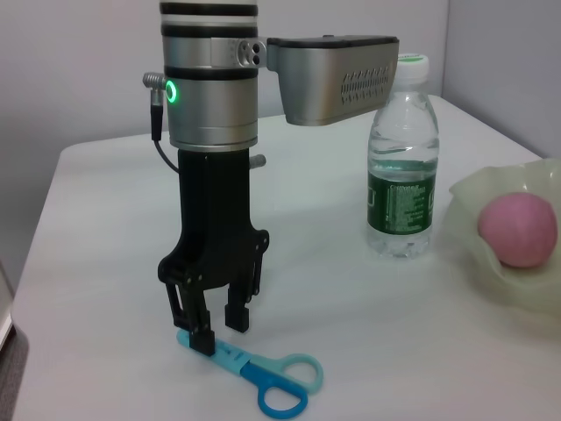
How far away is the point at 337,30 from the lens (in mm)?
827

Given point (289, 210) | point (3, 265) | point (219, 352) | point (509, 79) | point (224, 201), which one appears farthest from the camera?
point (3, 265)

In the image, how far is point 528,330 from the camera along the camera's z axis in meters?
0.412

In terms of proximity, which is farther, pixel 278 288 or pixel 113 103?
pixel 113 103

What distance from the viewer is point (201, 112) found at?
0.313 meters

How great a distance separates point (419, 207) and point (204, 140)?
0.743 feet

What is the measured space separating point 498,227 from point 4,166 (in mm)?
692

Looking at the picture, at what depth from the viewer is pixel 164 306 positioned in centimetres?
46.1

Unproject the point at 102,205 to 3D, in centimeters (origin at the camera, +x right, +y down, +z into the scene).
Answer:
(-21.5, -0.7, 62.7)

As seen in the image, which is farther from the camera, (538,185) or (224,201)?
(538,185)

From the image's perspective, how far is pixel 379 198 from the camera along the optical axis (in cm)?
47.2

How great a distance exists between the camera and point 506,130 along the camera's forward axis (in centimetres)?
75.3

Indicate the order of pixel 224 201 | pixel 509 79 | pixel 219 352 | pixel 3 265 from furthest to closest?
pixel 3 265
pixel 509 79
pixel 219 352
pixel 224 201

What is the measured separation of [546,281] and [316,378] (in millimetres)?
223

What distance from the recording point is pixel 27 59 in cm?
73.4

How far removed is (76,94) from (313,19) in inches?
14.42

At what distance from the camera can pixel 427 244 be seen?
50.2 centimetres

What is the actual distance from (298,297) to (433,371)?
0.423 feet

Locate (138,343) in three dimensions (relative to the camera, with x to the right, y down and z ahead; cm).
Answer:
(-11.7, 10.4, 42.3)

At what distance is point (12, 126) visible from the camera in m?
0.772

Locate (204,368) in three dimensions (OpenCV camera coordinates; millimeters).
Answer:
(-61, 117, 396)

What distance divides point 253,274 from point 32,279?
247mm

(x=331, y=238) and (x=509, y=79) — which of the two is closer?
(x=331, y=238)
